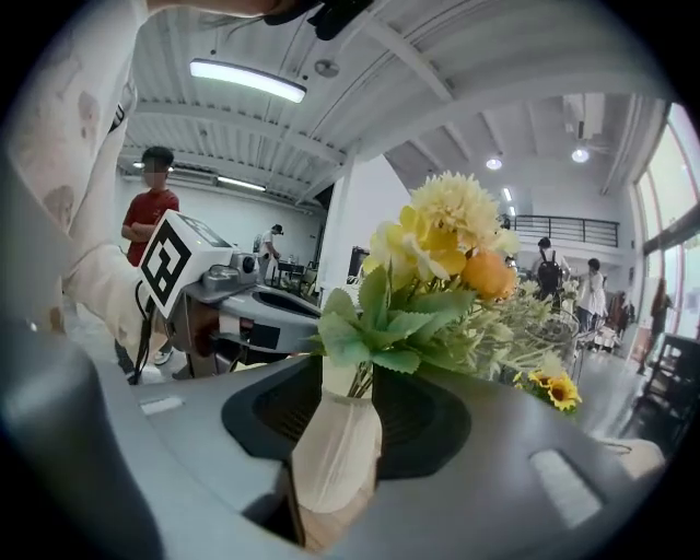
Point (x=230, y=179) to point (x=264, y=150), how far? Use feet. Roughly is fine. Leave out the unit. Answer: 5
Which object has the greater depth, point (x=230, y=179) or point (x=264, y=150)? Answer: point (x=230, y=179)
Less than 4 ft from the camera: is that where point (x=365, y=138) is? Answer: no
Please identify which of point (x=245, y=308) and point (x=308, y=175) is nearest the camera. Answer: point (x=245, y=308)
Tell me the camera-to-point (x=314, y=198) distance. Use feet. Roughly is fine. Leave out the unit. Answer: 14
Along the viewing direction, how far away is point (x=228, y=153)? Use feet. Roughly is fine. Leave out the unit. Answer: 8
